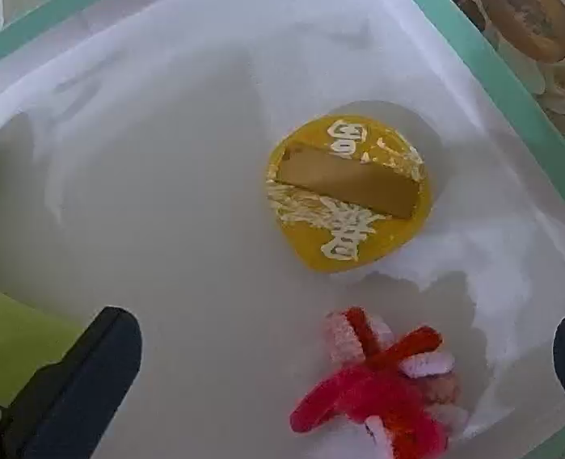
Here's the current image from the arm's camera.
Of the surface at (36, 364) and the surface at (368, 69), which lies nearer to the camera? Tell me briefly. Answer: I'd say the surface at (36, 364).
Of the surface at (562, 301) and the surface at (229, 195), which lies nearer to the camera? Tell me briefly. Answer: I'd say the surface at (562, 301).
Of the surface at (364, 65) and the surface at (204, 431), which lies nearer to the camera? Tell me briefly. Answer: I'd say the surface at (204, 431).
